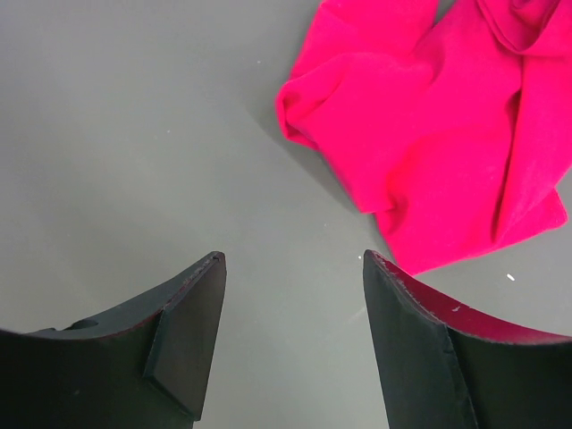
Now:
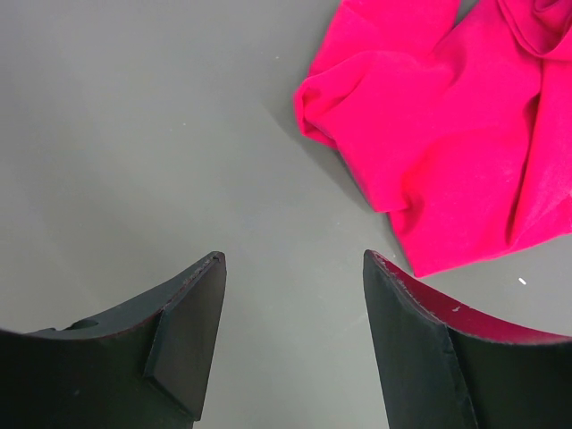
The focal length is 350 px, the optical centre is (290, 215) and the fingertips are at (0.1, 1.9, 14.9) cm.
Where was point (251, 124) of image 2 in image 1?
[235, 128]
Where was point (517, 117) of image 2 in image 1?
[498, 115]
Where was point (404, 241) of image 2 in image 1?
[390, 241]
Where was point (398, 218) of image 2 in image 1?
[384, 218]
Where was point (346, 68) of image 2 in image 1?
[325, 71]
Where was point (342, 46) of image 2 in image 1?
[322, 48]
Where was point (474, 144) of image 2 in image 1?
[456, 143]
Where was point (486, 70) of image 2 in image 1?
[466, 68]
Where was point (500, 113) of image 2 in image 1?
[482, 110]
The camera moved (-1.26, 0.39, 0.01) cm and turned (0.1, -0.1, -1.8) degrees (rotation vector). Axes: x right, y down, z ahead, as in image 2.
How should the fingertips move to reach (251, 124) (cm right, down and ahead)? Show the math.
Same point in image 1: (235, 128)
Lens distortion: small
Without the rotation = (235, 128) rotated by (-0.1, 0.1, 1.8) degrees = (238, 127)
Disparity in x = 238 - 251 = -13 px
Pixels from centre = 238 - 290 = -52 px
Depth = (focal length * move right - pixels from centre * move ahead) / disparity = (350 * (-1.26) - (-52) * 0.01) / (-13) = (-441 - (-0.52)) / (-13) = -440.48 / (-13) = 33.9 cm
Right of the camera = (x - centre x) * depth / focal length = (251 - 290) * 33.9 / 350 = -3.8 cm
Down from the camera = (y - centre y) * depth / focal length = (124 - 215) * 33.9 / 350 = -8.8 cm
Offset = (right, down, depth) - fingertips = (-3.8, -8.8, 33.9) - (0.1, 1.9, 14.9) = (-3.9, -10.7, 19.0) cm
Would the fingertips close on that exact spot? no
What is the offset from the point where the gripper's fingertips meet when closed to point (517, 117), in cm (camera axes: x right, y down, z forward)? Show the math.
Same point in image 1: (498, 115)
Lens distortion: small
Without the rotation = (498, 115) rotated by (-0.1, 0.1, 1.8) degrees = (502, 122)
Disparity in x = 502 - 517 = -15 px
Pixels from centre = 502 - 290 = 212 px
Depth = (focal length * move right - pixels from centre * move ahead) / disparity = (350 * (-1.26) - 212 * 0.01) / (-15) = (-441 - 2.12) / (-15) = -443.12 / (-15) = 29.5 cm
Right of the camera ~ 19.3 cm
Down from the camera ~ -8.3 cm
Offset = (right, down, depth) - fingertips = (19.3, -8.3, 29.5) - (0.1, 1.9, 14.9) = (19.2, -10.2, 14.6) cm
Would the fingertips close on that exact spot? no
